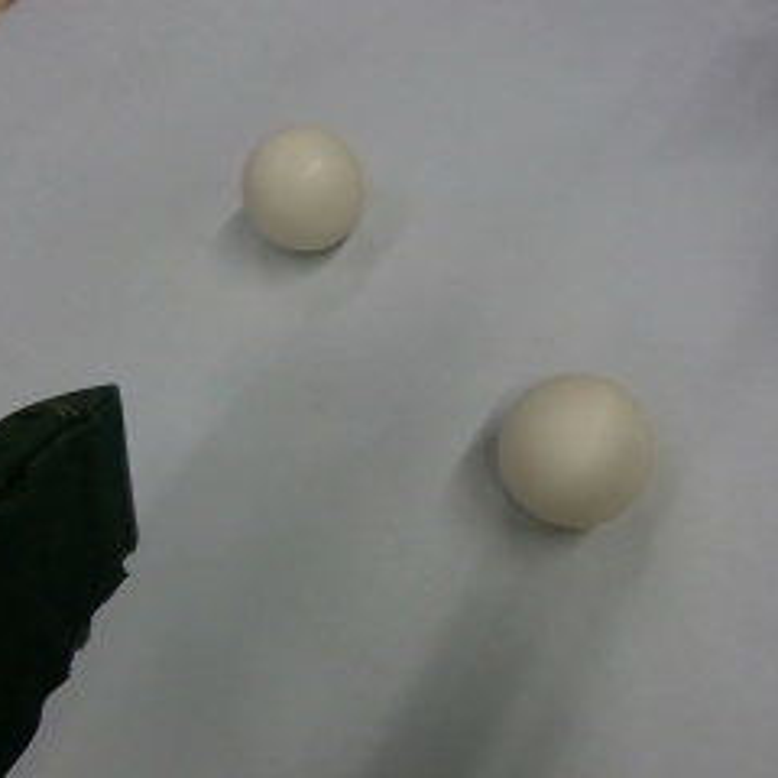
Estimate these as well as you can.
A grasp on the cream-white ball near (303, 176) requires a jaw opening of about 3.7 centimeters.
